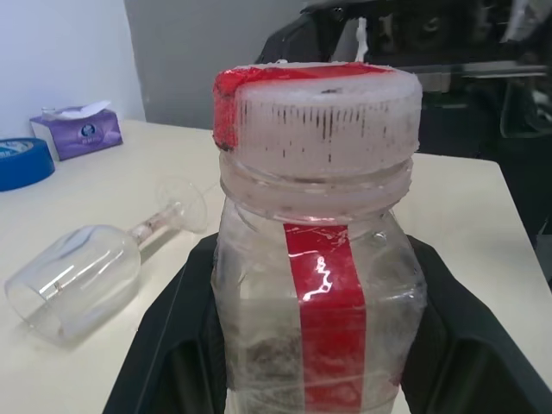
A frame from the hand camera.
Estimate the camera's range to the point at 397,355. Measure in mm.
66
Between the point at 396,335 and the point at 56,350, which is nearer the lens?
point at 396,335
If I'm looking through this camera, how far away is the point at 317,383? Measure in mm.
65
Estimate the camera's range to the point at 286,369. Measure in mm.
65
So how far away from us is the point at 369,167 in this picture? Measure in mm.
59
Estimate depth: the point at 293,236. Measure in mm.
63
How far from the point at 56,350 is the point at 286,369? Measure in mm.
252
